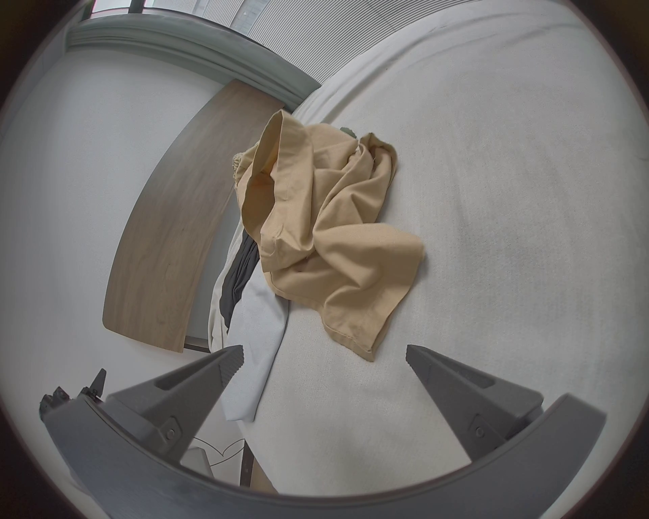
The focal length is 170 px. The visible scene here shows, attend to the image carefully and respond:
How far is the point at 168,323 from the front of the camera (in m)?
0.554

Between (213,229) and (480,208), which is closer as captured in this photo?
(480,208)

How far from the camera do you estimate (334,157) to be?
193mm

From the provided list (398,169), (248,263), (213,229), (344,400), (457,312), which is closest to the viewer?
(457,312)

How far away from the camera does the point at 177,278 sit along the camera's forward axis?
0.593 meters

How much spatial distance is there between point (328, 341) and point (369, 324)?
0.189 ft

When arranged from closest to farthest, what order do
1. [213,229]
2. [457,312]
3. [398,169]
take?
[457,312] < [398,169] < [213,229]

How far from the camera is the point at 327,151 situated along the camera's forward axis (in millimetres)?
201

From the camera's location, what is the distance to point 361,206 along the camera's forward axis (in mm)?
148

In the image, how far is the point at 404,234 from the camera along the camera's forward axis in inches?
4.72

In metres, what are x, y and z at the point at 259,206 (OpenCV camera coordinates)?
(-0.089, -0.074, 0.228)

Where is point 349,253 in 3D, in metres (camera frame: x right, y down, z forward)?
(0.019, -0.005, 0.134)

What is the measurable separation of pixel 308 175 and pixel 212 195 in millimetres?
757

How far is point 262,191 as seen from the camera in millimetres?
214

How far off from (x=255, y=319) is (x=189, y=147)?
2.942 ft

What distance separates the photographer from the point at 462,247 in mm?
104

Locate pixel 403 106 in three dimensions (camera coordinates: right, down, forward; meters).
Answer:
(0.115, -0.221, 0.187)

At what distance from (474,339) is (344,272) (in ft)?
0.338

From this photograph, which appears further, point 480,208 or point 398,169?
point 398,169

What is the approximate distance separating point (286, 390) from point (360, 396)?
11.5 cm

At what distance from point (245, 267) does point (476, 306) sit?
13.47 inches

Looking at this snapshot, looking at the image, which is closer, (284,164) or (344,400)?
(344,400)

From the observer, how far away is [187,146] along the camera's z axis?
0.606 metres
